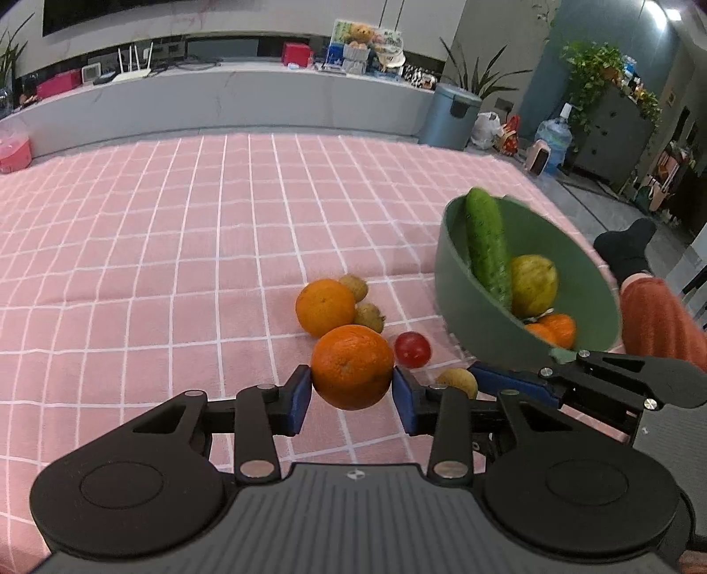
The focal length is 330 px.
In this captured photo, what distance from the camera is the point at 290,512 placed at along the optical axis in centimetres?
4.9

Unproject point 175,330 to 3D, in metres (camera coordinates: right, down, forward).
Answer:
(-0.139, 0.027, 0.227)

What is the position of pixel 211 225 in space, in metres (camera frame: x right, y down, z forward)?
(-0.149, -0.073, 0.315)

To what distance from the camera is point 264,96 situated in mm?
1352

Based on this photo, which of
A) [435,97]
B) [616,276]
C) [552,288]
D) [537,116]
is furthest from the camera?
[537,116]

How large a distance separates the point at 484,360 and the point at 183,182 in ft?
1.278

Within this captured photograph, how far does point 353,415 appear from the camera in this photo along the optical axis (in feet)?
0.713

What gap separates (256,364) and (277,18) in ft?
5.988

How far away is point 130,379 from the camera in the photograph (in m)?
0.191

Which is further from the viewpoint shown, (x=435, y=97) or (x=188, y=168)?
(x=435, y=97)

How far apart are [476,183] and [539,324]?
347mm

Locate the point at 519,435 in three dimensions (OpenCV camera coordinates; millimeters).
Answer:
(41, 35, 69)

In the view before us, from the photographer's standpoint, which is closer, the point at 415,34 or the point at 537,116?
the point at 415,34

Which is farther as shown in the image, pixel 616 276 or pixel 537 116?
pixel 537 116

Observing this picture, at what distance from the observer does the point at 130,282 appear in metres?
0.244

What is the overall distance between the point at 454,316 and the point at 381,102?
1.665 metres

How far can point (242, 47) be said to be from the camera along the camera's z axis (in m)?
1.318

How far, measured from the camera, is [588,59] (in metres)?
1.508

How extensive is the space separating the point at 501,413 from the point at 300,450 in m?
0.145

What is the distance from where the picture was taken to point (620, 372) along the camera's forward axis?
4.94 inches

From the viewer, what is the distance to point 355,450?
201 mm

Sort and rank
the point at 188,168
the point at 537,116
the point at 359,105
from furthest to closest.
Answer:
1. the point at 537,116
2. the point at 359,105
3. the point at 188,168
